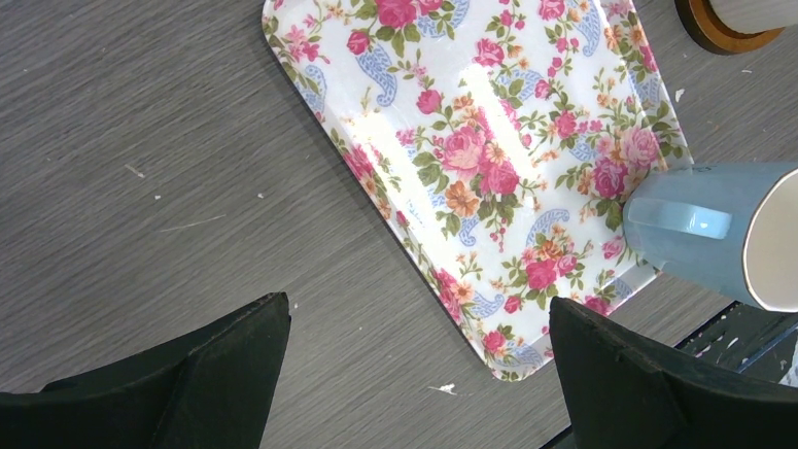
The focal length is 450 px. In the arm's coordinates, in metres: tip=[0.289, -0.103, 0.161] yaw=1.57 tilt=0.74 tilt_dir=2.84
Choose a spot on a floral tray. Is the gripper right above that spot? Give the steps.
Floral tray: pixel (490, 103)
Where the gripper would land: (361, 240)
Offset right in the image: about 0.085 m
Offset up in the image: about 0.088 m
Image right, in the arm's axes = (cos(yaw), sin(yaw)) = (cos(1.57), sin(1.57)) = (0.001, 1.000)
Image up, in the arm's axes = (-sin(yaw), cos(yaw)) = (-1.000, 0.001)
Move = offset right * image right + offset up * image up = 0.085 * (0.001, 1.000) + 0.088 * (-1.000, 0.001) = (-0.088, 0.085) m
Target = tip + move = (0.289, -0.103) + (-0.088, 0.085) = (0.201, -0.018) m
Length of the move = sqrt((-0.088)^2 + 0.085^2) = 0.122 m
Lined up (within 0.02 m)? 0.122 >= 0.02, so no
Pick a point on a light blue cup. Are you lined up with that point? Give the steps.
Light blue cup: pixel (744, 227)
Where the gripper would land: (361, 240)
Offset right in the image: about 0.183 m
Offset up in the image: about 0.017 m
Image right, in the arm's axes = (cos(yaw), sin(yaw)) = (cos(1.57), sin(1.57)) = (0.001, 1.000)
Image up, in the arm's axes = (-sin(yaw), cos(yaw)) = (-1.000, 0.001)
Move = offset right * image right + offset up * image up = 0.183 * (0.001, 1.000) + 0.017 * (-1.000, 0.001) = (-0.017, 0.183) m
Target = tip + move = (0.289, -0.103) + (-0.017, 0.183) = (0.272, 0.080) m
Length of the move = sqrt((-0.017)^2 + 0.183^2) = 0.184 m
Lined up (within 0.02 m)? 0.184 >= 0.02, so no
